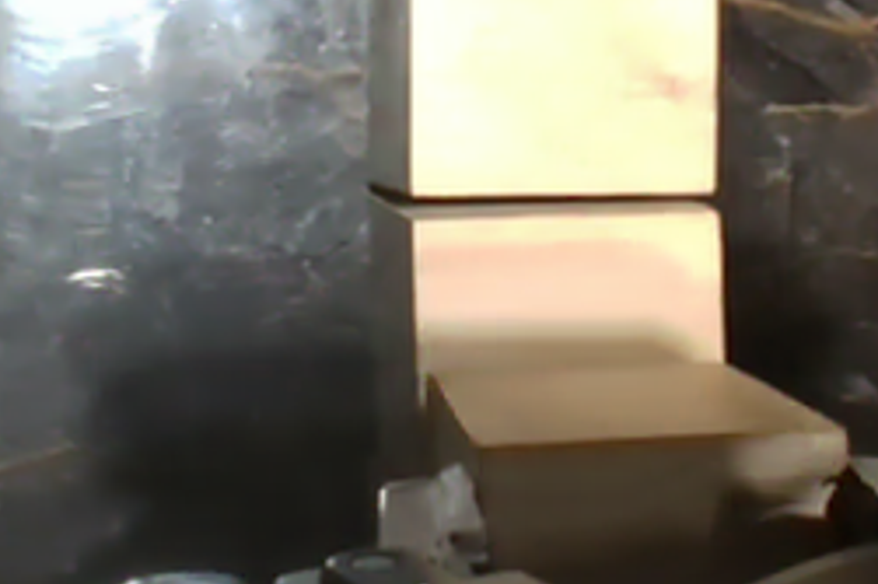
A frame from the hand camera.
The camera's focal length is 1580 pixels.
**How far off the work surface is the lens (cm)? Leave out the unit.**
28.9

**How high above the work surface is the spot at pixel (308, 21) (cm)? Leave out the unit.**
0.0

